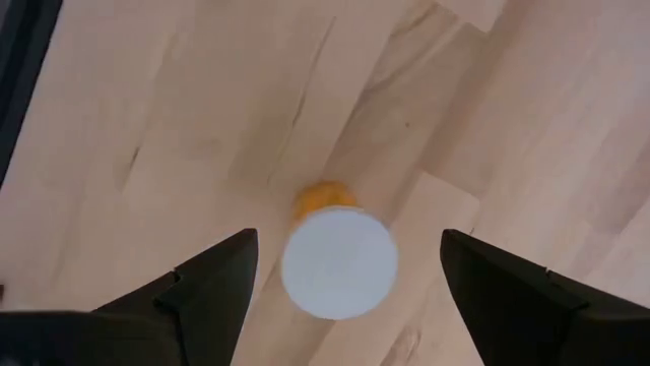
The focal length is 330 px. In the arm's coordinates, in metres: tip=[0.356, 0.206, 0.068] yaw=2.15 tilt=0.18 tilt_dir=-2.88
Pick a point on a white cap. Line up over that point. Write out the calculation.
White cap: at (337, 262)
Going straight down, the gripper lands at: (350, 231)
Gap right in the picture ≈ -0.005 m
Gap up in the picture ≈ -0.011 m
Picture right, in the arm's axes = (cos(yaw), sin(yaw)) = (cos(2.15), sin(2.15)) = (-0.547, 0.837)
Picture up, in the arm's axes = (-sin(yaw), cos(yaw)) = (-0.837, -0.547)
Move = gap right * picture right + gap up * picture up = -0.005 * (-0.547, 0.837) + (-0.011) * (-0.837, -0.547) = (0.012, 0.002) m
New position = tip + move = (0.356, 0.206) + (0.012, 0.002) = (0.368, 0.208) m
Distance to move = sqrt(0.012^2 + 0.002^2) = 0.012 m
Lined up before moving (within 0.02 m)? 0.012 < 0.02, so yes
